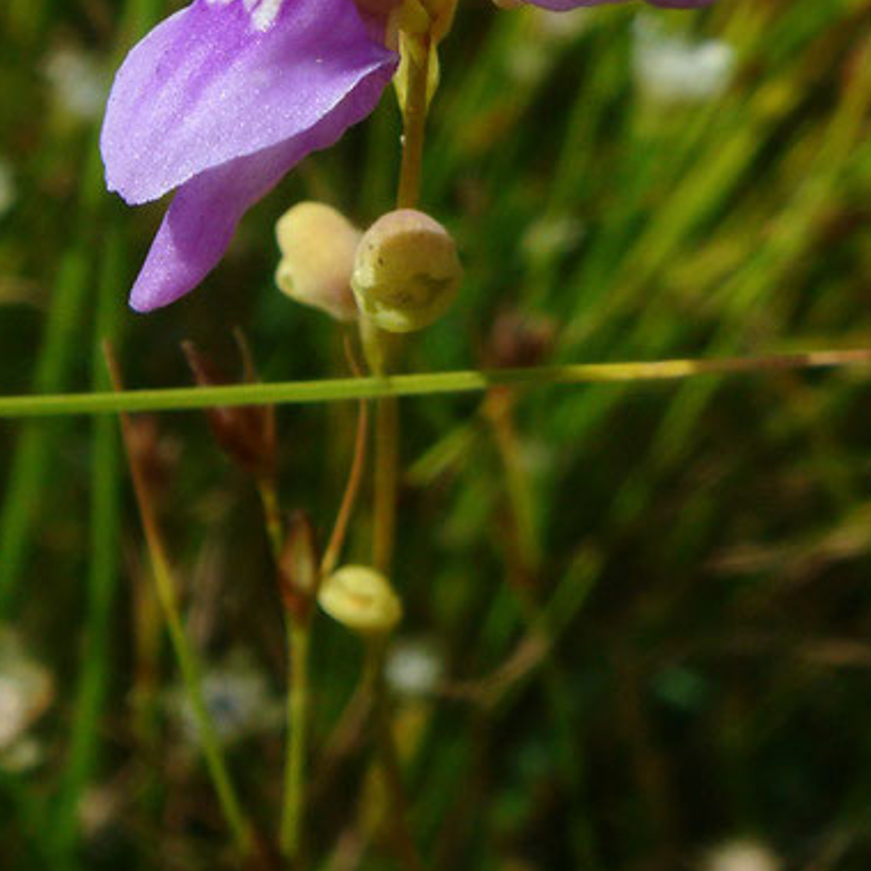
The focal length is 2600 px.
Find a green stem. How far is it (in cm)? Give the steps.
Location: (189, 668)
Endpoints: (124, 420), (244, 851)
Span in the image = √((244 − 124)² + (851 − 420)²) = 447 px
Real span ≈ 1.4 cm
Distance from the camera = focal length × real span ÷ span in the image = 2600 × 1.4 ÷ 447 = 8.1 cm
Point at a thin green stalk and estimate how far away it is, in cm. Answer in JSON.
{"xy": [90, 679], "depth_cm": 10.0}
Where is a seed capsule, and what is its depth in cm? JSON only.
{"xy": [406, 271], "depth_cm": 6.8}
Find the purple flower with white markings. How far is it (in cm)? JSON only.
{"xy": [248, 76], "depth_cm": 6.5}
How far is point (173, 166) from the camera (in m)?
0.064
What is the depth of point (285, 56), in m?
0.065
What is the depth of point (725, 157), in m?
0.120
